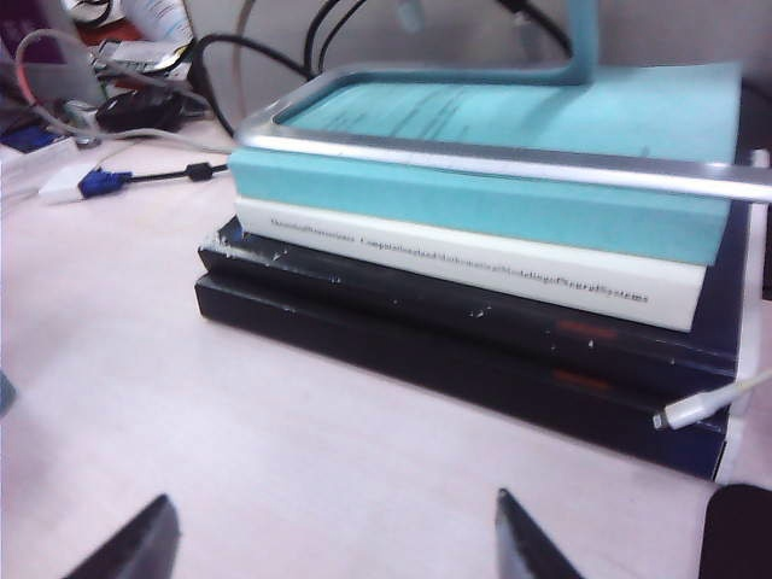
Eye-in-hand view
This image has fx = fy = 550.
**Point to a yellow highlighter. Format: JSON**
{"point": null}

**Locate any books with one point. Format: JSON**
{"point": [507, 229]}

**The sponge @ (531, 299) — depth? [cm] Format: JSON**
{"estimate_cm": null}

